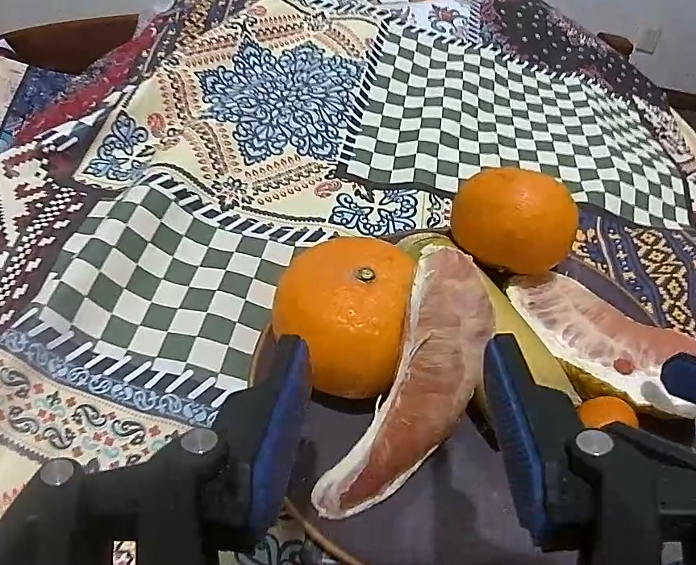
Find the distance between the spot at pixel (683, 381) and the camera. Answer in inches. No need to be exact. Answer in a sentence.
The spot at pixel (683, 381) lies at roughly 6 inches from the camera.
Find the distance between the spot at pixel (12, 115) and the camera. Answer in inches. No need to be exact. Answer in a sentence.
The spot at pixel (12, 115) lies at roughly 23 inches from the camera.
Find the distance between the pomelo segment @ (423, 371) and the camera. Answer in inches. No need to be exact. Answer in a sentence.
The pomelo segment @ (423, 371) lies at roughly 6 inches from the camera.
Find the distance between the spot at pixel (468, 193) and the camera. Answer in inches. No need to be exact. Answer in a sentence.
The spot at pixel (468, 193) lies at roughly 9 inches from the camera.
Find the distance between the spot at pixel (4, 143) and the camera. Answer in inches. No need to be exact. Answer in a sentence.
The spot at pixel (4, 143) lies at roughly 23 inches from the camera.
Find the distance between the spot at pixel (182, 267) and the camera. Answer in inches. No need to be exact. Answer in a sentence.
The spot at pixel (182, 267) lies at roughly 10 inches from the camera.
